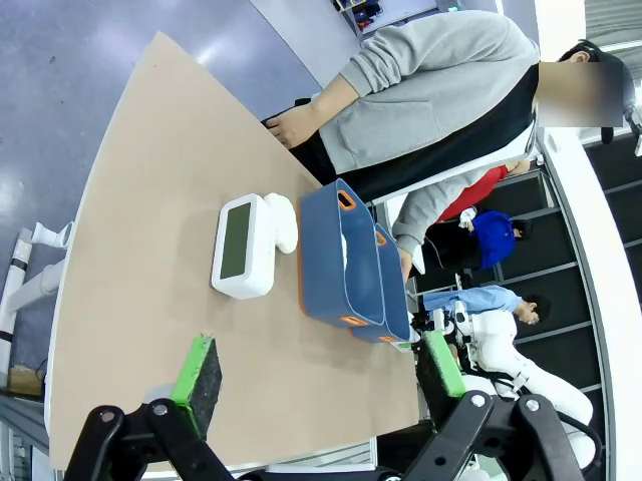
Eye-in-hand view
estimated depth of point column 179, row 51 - 0.50 m
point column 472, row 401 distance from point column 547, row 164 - 5.66 m
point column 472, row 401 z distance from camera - 0.09 m
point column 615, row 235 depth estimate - 3.52 m
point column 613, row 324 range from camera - 3.18 m
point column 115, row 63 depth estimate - 1.30 m
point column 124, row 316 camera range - 0.34 m
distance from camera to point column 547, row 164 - 4.53 m
